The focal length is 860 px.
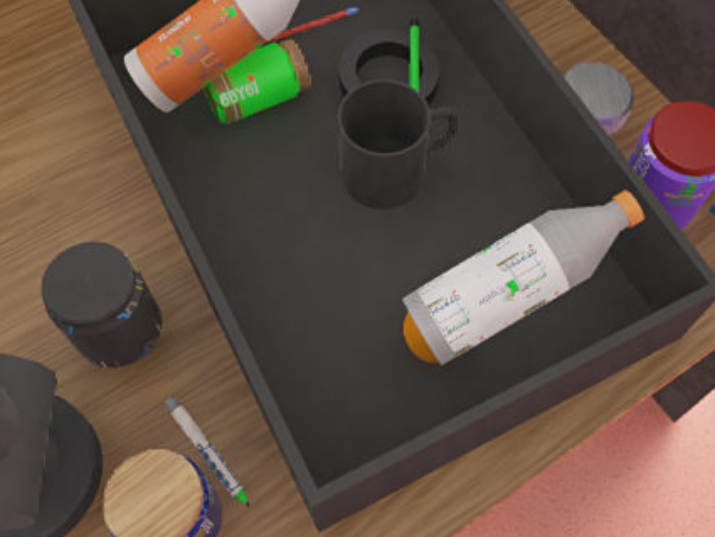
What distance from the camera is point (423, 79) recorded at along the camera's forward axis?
3.123ft

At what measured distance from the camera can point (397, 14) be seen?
1.025 metres

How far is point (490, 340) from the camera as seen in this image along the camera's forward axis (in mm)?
841

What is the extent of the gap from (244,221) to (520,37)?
0.341 m

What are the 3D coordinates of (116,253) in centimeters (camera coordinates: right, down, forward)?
(-21.2, -1.4, 76.6)

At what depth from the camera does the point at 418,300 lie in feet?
2.397

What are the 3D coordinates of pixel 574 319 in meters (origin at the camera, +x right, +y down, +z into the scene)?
(0.217, 0.050, 0.851)

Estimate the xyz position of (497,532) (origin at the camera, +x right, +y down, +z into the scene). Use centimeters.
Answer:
(26.5, 50.0, 162.3)

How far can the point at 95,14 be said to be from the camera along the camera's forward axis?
938 mm

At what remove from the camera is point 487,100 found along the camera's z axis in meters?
0.969

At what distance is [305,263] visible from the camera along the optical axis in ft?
2.888

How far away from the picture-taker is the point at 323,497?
2.172 ft

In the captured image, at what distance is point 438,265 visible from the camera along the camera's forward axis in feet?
2.881
